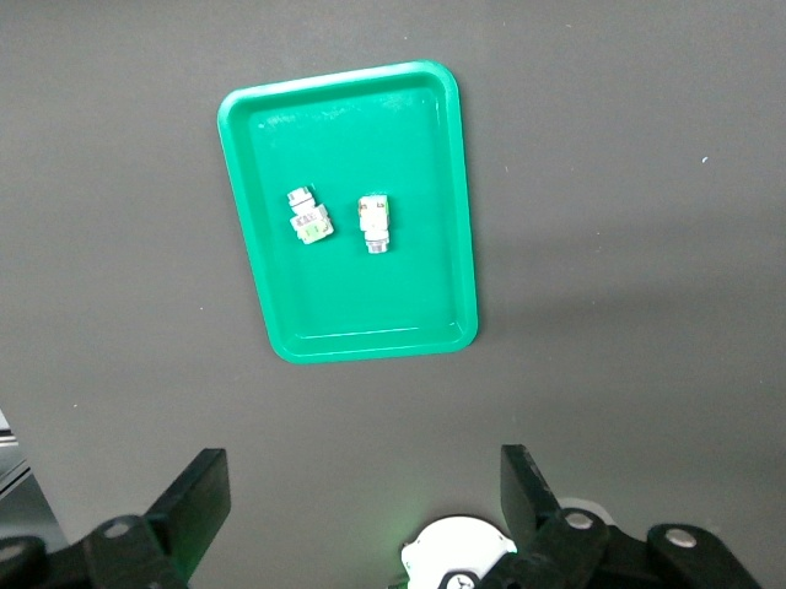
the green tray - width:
26.2 cm
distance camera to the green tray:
53.8 cm
